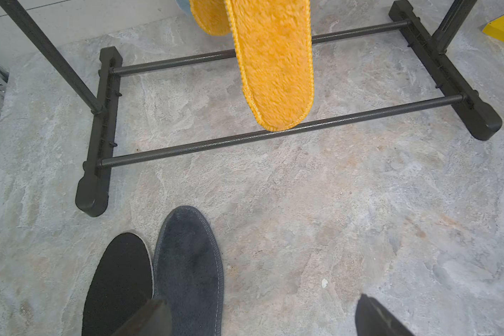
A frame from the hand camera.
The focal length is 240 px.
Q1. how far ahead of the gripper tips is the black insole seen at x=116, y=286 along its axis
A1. around 12.4 cm

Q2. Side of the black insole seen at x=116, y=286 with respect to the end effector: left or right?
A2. left

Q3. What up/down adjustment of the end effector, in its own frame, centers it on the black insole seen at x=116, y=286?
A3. down: 14.3 cm

